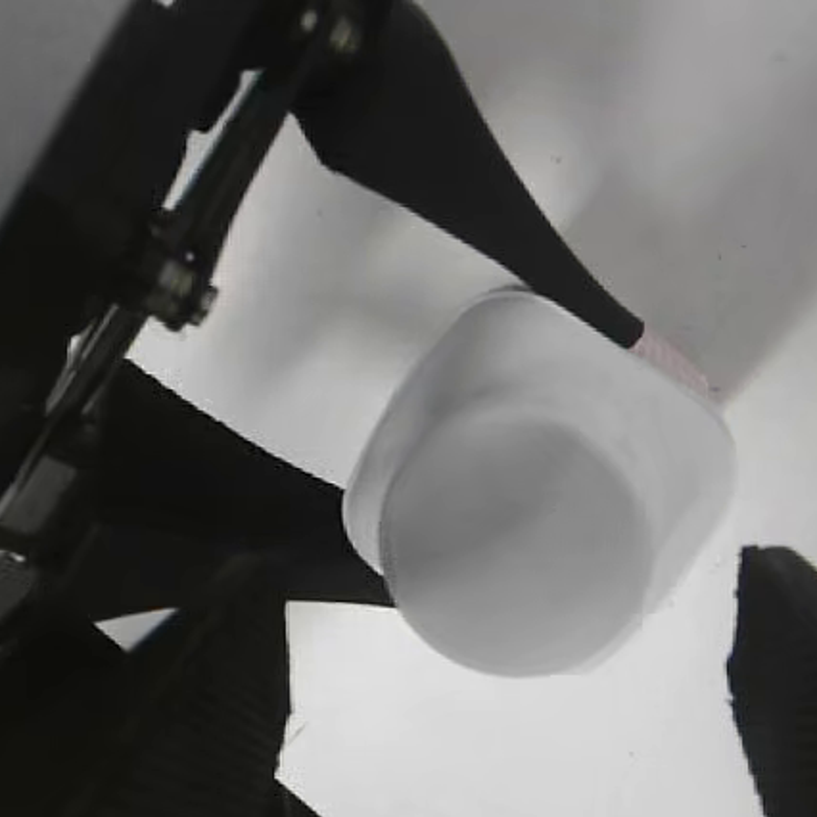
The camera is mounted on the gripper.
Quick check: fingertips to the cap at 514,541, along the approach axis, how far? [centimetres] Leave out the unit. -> 1.6
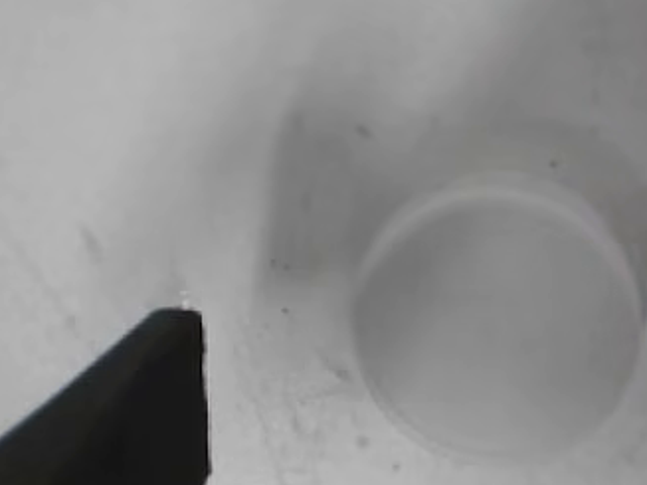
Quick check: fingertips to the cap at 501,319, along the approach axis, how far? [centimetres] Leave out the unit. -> 1.6
